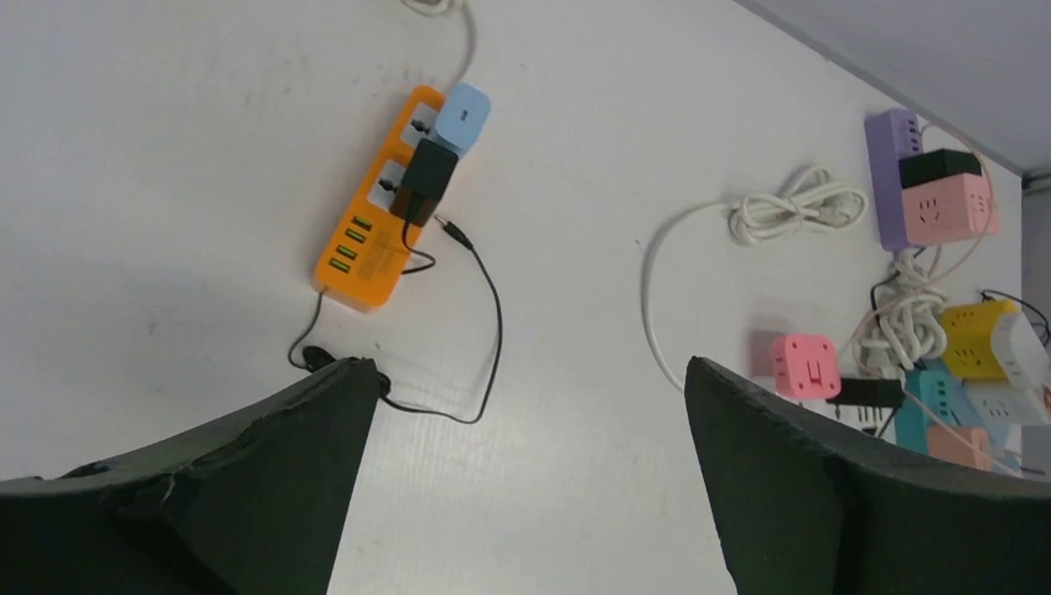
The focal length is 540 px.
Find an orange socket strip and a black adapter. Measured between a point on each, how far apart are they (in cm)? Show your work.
Orange socket strip: pixel (362, 259), depth ≈ 34.4 cm
Black adapter: pixel (431, 166), depth ≈ 31.5 cm
Gap across the image ≈ 7.2 cm
Depth gap = 34.4 − 31.5 = 2.9 cm
Total distance = √(gap across the image² + depth gap²) = √(7.2² + 2.9²) = 7.8 cm
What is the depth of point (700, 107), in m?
0.522
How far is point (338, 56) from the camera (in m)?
0.392
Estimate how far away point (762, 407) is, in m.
0.102
